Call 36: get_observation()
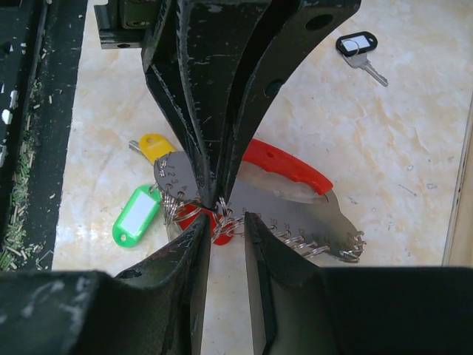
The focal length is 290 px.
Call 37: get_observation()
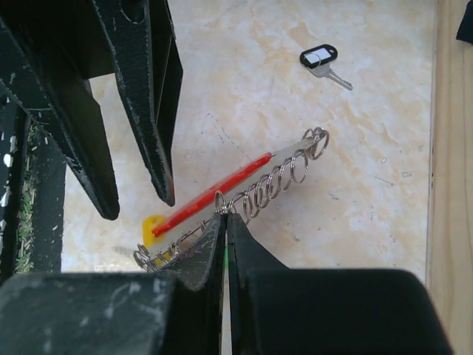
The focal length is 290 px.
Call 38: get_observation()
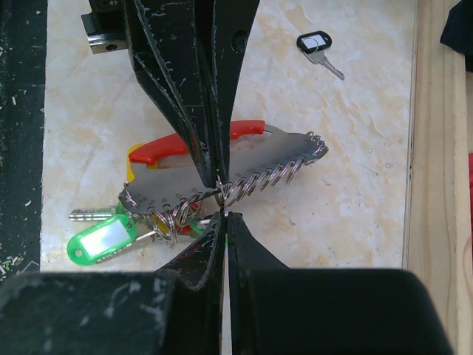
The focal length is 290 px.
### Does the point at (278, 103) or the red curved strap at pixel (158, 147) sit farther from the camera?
the point at (278, 103)

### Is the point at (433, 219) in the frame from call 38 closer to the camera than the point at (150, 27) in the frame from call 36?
no

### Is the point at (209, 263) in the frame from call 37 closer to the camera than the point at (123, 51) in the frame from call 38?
yes

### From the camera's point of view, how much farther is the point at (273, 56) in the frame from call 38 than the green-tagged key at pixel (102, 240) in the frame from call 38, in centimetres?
10.2 centimeters

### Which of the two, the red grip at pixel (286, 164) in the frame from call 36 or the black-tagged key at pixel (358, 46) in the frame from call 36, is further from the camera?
the black-tagged key

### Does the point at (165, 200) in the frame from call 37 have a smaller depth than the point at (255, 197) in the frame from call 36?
yes

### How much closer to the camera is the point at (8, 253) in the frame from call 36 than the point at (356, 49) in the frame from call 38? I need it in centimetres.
12.5 centimeters

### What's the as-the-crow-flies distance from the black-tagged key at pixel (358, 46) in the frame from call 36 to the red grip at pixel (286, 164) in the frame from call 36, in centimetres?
14.5 centimeters

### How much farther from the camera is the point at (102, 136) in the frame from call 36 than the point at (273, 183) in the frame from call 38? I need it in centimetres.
3.5 centimeters

